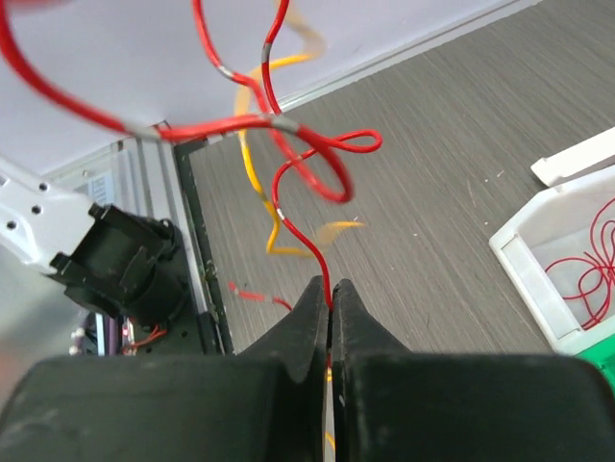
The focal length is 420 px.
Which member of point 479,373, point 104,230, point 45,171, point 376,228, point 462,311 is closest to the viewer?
point 479,373

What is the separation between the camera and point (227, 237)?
0.502 meters

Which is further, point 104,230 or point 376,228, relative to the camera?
point 376,228

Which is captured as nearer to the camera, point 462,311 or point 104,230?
point 104,230

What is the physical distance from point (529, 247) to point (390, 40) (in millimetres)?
438

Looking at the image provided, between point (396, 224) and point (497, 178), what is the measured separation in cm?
12.2

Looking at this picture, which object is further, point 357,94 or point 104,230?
point 357,94

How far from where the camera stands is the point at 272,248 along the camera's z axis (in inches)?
18.66

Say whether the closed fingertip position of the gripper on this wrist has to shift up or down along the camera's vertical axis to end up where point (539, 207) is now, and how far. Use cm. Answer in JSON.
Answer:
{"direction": "up", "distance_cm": 4.0}

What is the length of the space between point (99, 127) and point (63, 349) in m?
0.326

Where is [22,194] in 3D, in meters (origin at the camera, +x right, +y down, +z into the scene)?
(-0.202, -0.026, 0.310)

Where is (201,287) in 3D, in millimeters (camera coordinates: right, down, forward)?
(-117, 63, 471)

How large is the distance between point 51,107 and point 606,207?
67.4cm

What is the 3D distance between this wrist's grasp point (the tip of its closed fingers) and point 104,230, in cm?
26.9

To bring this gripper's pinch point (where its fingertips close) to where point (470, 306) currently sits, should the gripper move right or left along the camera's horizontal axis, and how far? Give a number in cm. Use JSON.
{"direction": "right", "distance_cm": 14.4}

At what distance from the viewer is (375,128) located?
53.2cm

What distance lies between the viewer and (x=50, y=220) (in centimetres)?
32.0

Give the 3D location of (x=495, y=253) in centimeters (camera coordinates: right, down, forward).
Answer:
(17.3, 2.1, 36.9)

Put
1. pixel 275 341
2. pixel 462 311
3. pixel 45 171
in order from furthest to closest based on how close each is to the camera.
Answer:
pixel 45 171
pixel 462 311
pixel 275 341

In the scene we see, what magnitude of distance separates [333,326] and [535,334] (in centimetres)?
32.3

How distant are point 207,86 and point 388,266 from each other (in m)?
0.402

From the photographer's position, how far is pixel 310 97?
0.604 m

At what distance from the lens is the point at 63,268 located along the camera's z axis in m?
0.327

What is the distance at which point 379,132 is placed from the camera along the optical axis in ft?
1.732

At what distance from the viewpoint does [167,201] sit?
55.6 centimetres

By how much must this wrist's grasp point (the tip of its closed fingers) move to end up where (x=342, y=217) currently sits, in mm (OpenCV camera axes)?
(32, -36, 322)

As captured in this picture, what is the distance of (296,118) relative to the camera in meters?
0.581
